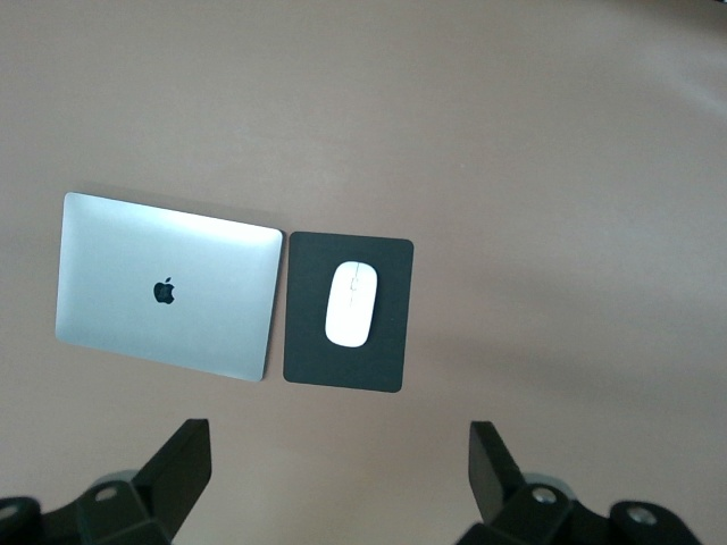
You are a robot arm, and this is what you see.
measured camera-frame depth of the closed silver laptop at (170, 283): 0.590 m.
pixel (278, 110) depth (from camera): 0.561 m.
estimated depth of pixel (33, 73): 0.576 m.
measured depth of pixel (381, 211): 0.569 m.
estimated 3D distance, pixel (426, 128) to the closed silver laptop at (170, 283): 0.392 m.
